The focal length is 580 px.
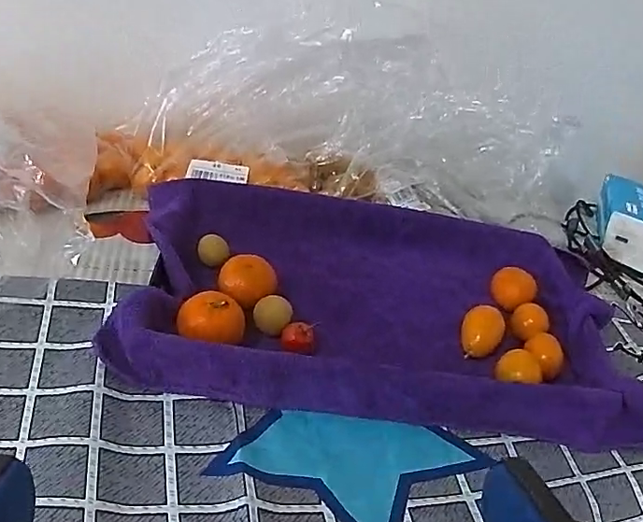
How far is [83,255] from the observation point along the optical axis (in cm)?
42.8

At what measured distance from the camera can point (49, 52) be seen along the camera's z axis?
51.2 centimetres

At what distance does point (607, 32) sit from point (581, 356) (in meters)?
0.433

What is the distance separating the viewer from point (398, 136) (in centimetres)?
56.5

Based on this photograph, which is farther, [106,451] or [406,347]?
[406,347]

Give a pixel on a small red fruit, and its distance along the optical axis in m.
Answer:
(297, 337), 0.362 m

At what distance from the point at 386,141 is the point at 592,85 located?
11.96 inches

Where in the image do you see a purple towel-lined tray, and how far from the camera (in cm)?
(391, 391), 33.0 cm

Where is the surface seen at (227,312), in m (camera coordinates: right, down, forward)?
(-0.057, 0.031, 0.346)

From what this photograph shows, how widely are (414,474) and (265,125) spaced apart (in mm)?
360

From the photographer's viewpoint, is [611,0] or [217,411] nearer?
[217,411]

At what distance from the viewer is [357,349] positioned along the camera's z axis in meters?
0.386

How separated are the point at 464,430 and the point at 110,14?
48.7cm

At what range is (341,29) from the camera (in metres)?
0.558

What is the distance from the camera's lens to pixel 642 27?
1.985 feet

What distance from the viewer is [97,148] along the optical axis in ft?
1.540

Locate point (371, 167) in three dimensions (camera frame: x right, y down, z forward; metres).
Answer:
(0.048, -0.088, 0.540)

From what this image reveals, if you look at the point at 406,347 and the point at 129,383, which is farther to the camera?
the point at 406,347

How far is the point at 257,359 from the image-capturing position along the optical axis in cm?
32.0

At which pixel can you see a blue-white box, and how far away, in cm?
(638,223), 56.4 cm
